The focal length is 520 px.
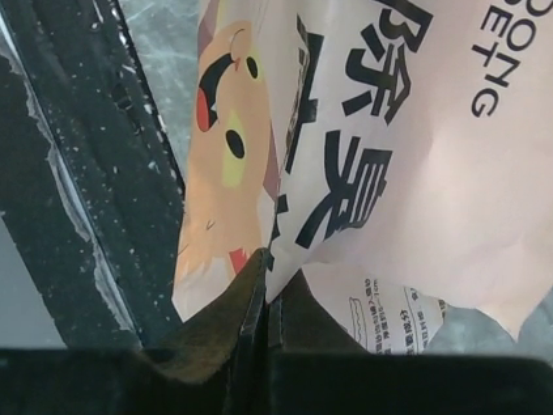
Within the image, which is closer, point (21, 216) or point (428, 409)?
point (428, 409)

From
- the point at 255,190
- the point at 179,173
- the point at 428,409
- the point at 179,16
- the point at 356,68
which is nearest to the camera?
the point at 428,409

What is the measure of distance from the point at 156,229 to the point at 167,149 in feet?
0.16

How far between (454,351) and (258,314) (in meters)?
0.25

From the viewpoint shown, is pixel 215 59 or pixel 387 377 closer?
pixel 387 377

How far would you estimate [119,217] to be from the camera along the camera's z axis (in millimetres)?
308

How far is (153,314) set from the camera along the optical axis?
327 mm

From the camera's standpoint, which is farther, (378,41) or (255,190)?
(255,190)

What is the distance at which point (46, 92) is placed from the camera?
288 millimetres

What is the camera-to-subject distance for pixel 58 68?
283mm

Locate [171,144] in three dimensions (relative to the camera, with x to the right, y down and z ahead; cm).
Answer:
(-5.9, -3.5, 29.0)

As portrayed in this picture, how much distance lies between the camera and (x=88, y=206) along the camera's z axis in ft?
1.01

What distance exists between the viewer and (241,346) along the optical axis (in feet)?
0.27

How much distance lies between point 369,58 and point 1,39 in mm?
251

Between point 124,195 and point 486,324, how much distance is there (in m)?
0.23

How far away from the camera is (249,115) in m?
0.16

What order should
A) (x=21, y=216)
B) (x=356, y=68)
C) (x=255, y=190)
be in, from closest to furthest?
1. (x=356, y=68)
2. (x=255, y=190)
3. (x=21, y=216)

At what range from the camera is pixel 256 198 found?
6.24 inches

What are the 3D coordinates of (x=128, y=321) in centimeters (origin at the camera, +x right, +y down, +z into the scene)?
(-9.4, 7.2, 33.0)

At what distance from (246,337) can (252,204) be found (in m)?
0.08

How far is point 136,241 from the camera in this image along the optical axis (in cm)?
31.2

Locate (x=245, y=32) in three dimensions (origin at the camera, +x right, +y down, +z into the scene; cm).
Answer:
(-1.0, -5.5, 16.0)

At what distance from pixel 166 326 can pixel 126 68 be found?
15.9 cm
